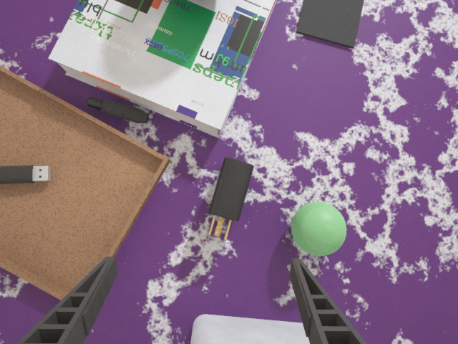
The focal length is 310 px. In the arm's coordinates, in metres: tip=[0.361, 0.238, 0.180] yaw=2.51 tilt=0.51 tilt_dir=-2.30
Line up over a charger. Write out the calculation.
Charger: pixel (230, 193)
Where the gripper would land: (205, 242)
Error right in the picture ≈ 0.018 m
Error up in the picture ≈ 0.040 m
Picture right, in the arm's axes = (cos(yaw), sin(yaw)) = (cos(2.51), sin(2.51)) = (-0.807, 0.590)
Picture up, in the arm's axes = (-sin(yaw), cos(yaw)) = (-0.590, -0.807)
Move = error right * picture right + error up * picture up = 0.018 * (-0.807, 0.590) + 0.040 * (-0.590, -0.807) = (-0.038, -0.022) m
Target = tip + move = (0.361, 0.238) + (-0.038, -0.022) = (0.323, 0.216) m
Length of the move = sqrt((-0.038)^2 + (-0.022)^2) = 0.044 m
Lined up before the move (within 0.02 m)? 0.044 >= 0.02, so no
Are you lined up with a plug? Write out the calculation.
Plug: pixel (119, 110)
Where the gripper would land: (205, 242)
Error right in the picture ≈ -0.074 m
Error up in the picture ≈ 0.109 m
Picture right, in the arm's axes = (cos(yaw), sin(yaw)) = (cos(2.51), sin(2.51)) = (-0.807, 0.590)
Picture up, in the arm's axes = (-sin(yaw), cos(yaw)) = (-0.590, -0.807)
Move = error right * picture right + error up * picture up = -0.074 * (-0.807, 0.590) + 0.109 * (-0.590, -0.807) = (-0.005, -0.132) m
Target = tip + move = (0.361, 0.238) + (-0.005, -0.132) = (0.356, 0.106) m
Length of the move = sqrt((-0.005)^2 + (-0.132)^2) = 0.132 m
Lined up (within 0.02 m)? 0.132 >= 0.02, so no
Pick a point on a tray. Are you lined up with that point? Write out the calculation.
Tray: pixel (76, 192)
Where the gripper would land: (205, 242)
Error right in the picture ≈ -0.108 m
Error up in the picture ≈ 0.040 m
Picture right, in the arm's axes = (cos(yaw), sin(yaw)) = (cos(2.51), sin(2.51)) = (-0.807, 0.590)
Picture up, in the arm's axes = (-sin(yaw), cos(yaw)) = (-0.590, -0.807)
Move = error right * picture right + error up * picture up = -0.108 * (-0.807, 0.590) + 0.040 * (-0.590, -0.807) = (0.064, -0.096) m
Target = tip + move = (0.361, 0.238) + (0.064, -0.096) = (0.425, 0.142) m
Length of the move = sqrt(0.064^2 + (-0.096)^2) = 0.115 m
Lined up (within 0.02 m)? 0.115 >= 0.02, so no
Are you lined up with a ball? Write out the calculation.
Ball: pixel (318, 228)
Where the gripper would land: (205, 242)
Error right in the picture ≈ 0.084 m
Error up in the picture ≈ 0.014 m
Picture right, in the arm's axes = (cos(yaw), sin(yaw)) = (cos(2.51), sin(2.51)) = (-0.807, 0.590)
Picture up, in the arm's axes = (-sin(yaw), cos(yaw)) = (-0.590, -0.807)
Move = error right * picture right + error up * picture up = 0.084 * (-0.807, 0.590) + 0.014 * (-0.590, -0.807) = (-0.076, 0.038) m
Target = tip + move = (0.361, 0.238) + (-0.076, 0.038) = (0.285, 0.276) m
Length of the move = sqrt((-0.076)^2 + 0.038^2) = 0.085 m
Lined up (within 0.02 m)? 0.085 >= 0.02, so no
